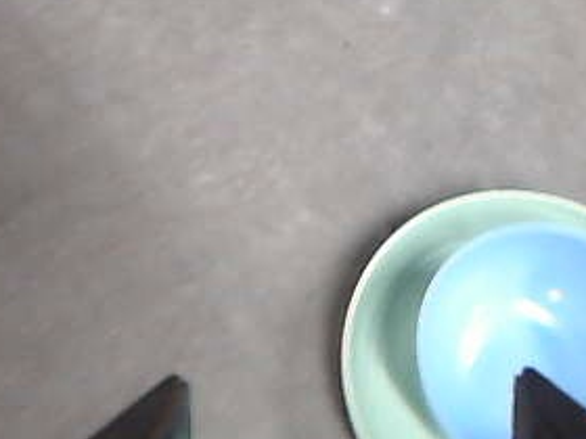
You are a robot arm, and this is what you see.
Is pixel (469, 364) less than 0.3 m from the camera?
Nope.

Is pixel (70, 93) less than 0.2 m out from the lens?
Nope.

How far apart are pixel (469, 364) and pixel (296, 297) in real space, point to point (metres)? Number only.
0.097

